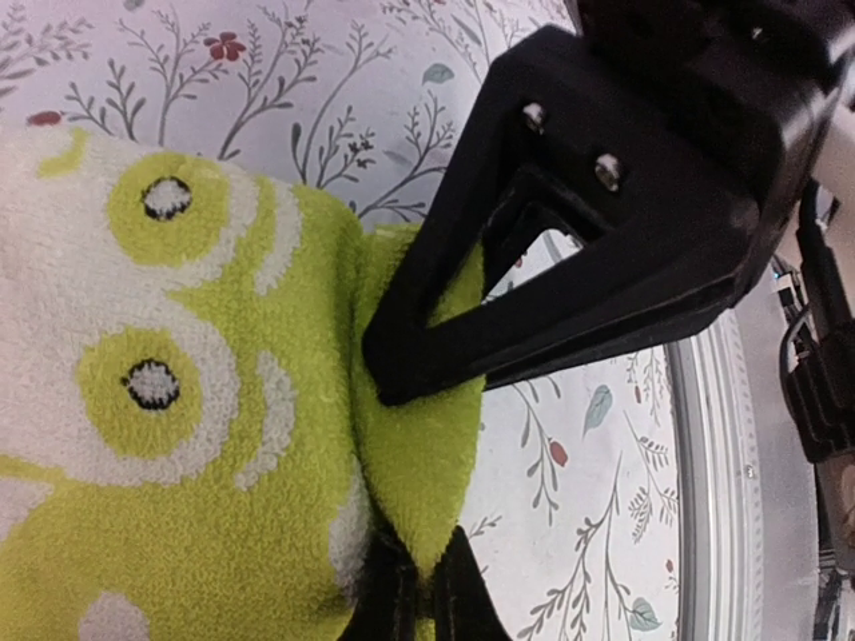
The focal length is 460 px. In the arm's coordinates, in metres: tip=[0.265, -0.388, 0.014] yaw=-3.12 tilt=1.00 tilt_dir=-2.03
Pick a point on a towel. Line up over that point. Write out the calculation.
Towel: at (203, 453)
Going straight down, the gripper lands at: (394, 539)
Offset right in the picture ≈ -0.050 m
Offset up in the picture ≈ 0.017 m
Picture right, in the arm's axes = (cos(yaw), sin(yaw)) = (cos(-3.12), sin(-3.12)) = (-1.000, -0.022)
Picture up, in the arm's axes = (-sin(yaw), cos(yaw)) = (0.022, -1.000)
Move = offset right × picture right + offset up × picture up = -0.050 × (-1.000, -0.022) + 0.017 × (0.022, -1.000) = (0.050, -0.016) m
Goal = tip + move = (0.265, -0.388) + (0.050, -0.016) = (0.315, -0.404) m
Length of the move = √(0.050² + (-0.016)²) = 0.052 m
Lined up to begin with (within 0.02 m)? 0.052 ≥ 0.02, so no
